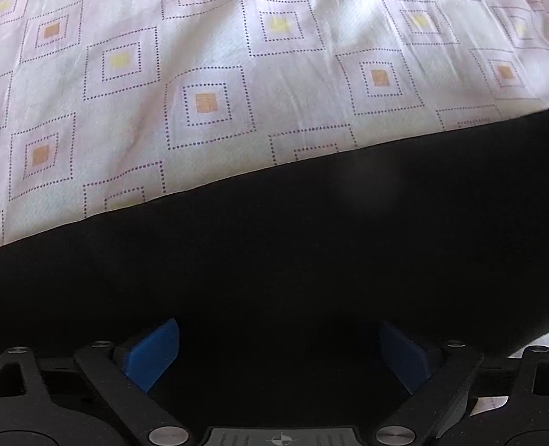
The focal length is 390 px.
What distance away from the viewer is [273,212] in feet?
0.496

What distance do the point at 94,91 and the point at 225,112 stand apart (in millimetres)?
71

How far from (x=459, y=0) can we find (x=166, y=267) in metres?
0.247

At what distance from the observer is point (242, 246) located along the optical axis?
145 millimetres

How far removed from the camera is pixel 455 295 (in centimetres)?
13.9

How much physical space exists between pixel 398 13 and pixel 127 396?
0.766ft

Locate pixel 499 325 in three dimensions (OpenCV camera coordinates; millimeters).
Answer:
(94, 42, 138)

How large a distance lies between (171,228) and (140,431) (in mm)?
96

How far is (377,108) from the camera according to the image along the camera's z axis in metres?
0.182

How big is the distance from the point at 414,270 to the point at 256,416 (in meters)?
0.084

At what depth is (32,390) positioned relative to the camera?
0.066 meters

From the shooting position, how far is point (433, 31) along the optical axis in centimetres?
19.9

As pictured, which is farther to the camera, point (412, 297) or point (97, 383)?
point (412, 297)

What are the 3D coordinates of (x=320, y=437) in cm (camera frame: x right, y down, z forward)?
(0.8, 3.7, 6.0)

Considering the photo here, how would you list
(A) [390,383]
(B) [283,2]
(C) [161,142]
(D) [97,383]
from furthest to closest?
(B) [283,2]
(C) [161,142]
(A) [390,383]
(D) [97,383]

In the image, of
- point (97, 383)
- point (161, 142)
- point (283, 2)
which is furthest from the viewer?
point (283, 2)

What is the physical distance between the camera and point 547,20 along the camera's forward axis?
0.216m

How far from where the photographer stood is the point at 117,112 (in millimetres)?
172

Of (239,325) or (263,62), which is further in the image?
(263,62)

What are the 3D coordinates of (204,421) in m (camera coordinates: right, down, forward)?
(-0.027, 0.075, 0.131)

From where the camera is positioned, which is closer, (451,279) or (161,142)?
(451,279)

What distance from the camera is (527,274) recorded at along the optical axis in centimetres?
14.3

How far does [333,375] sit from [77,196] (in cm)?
13.5
